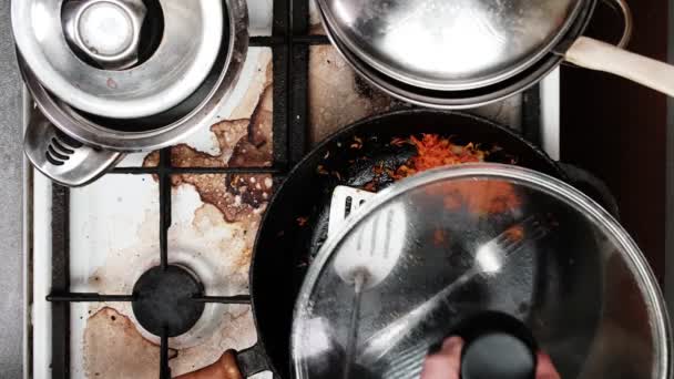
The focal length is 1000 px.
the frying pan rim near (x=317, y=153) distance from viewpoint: 89 cm
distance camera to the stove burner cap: 91 cm
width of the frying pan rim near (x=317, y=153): 24 cm
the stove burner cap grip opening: 7 cm
